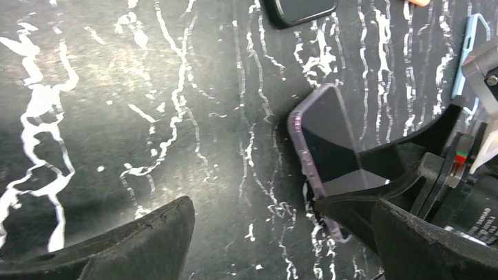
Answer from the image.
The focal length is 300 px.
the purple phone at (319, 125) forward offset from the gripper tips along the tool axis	0.117 metres
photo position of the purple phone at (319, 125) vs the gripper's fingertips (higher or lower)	higher
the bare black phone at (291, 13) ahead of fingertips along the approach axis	0.163 metres
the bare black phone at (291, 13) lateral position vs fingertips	0.006 metres right
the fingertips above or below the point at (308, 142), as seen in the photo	below
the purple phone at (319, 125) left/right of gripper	right
